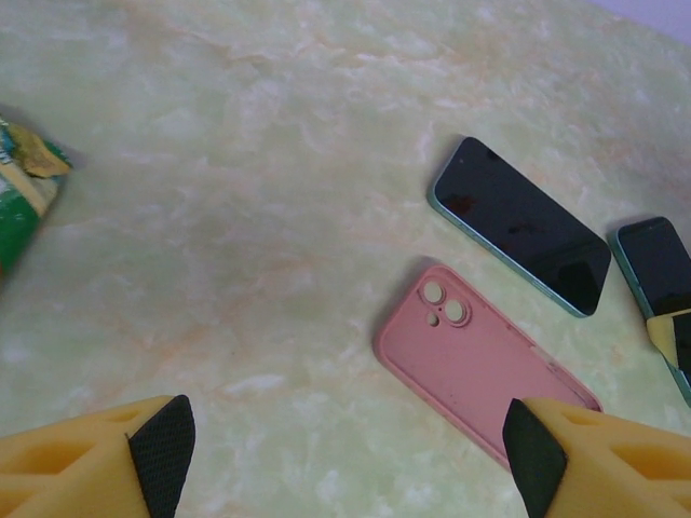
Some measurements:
depth reading for the spot at (177, 223): 0.232 m.
further back: the spot at (582, 26) or the spot at (129, 315): The spot at (582, 26).
the spot at (665, 36) distance from lens: 0.488 m.
spatial distance the spot at (546, 327) to the spot at (129, 315): 0.258 m.
spatial distance the spot at (534, 310) to the spot at (582, 26): 0.336 m.
